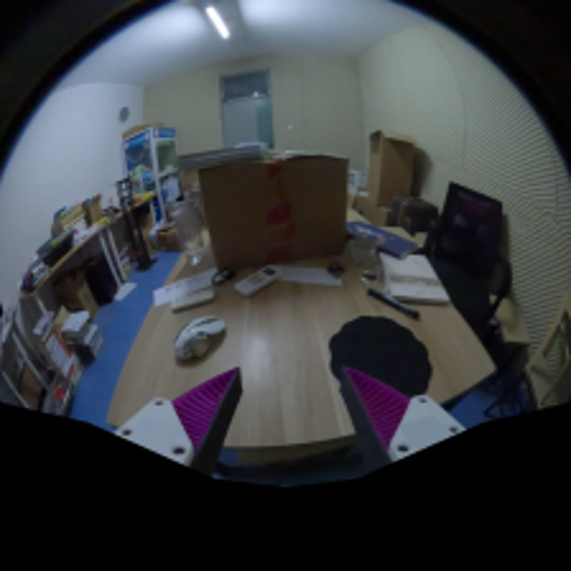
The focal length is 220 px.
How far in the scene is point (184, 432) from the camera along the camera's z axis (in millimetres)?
71

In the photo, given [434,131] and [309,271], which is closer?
[309,271]

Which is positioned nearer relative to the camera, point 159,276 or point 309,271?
point 309,271

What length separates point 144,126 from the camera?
2.134 meters

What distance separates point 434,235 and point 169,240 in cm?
289.4

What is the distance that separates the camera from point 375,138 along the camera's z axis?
1.813m

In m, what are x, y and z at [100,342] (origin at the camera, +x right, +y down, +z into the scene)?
(-1.552, 0.485, 1.314)

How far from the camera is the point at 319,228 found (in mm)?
651

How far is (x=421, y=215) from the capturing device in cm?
162.1

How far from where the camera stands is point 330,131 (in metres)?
3.095

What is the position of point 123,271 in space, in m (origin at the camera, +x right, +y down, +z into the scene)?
(-1.922, -0.160, 2.119)

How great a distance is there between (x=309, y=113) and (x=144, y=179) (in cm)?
289.2

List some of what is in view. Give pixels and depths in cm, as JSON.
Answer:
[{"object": "large cardboard box", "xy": [274, 210], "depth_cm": 58.8}, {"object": "wooden table", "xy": [281, 345], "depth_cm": 42.0}, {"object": "black office chair", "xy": [470, 243], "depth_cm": 101.8}, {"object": "grey mouse", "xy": [200, 337], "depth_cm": 40.2}]

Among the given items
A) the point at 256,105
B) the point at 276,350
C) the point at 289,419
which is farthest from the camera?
the point at 256,105

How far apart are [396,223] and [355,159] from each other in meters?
2.258

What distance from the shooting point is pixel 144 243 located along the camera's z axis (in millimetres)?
2363

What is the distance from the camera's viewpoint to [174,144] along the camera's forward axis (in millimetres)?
2958

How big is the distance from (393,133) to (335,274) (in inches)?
77.13
